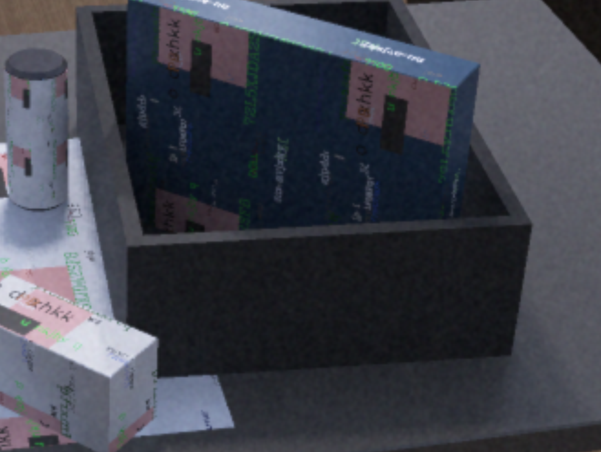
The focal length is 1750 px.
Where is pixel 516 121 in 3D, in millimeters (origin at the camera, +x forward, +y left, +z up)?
(1693, -205, 99)

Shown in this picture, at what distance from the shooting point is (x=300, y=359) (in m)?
1.331

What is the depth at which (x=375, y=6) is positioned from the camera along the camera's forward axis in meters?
1.622

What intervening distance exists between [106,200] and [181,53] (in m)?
0.130

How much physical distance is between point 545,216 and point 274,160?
283 millimetres

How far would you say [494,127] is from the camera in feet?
5.515

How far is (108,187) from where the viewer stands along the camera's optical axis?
1.360 meters

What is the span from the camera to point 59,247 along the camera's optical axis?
1.456 meters

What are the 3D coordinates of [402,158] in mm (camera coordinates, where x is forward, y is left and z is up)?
(1337, -77, 51)

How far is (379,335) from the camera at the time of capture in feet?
4.376

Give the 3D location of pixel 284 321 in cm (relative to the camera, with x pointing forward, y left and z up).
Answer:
(130.9, 1.2, -7.1)

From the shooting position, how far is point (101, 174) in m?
1.415

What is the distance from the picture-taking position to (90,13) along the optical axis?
1564mm

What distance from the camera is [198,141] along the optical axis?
1422 millimetres
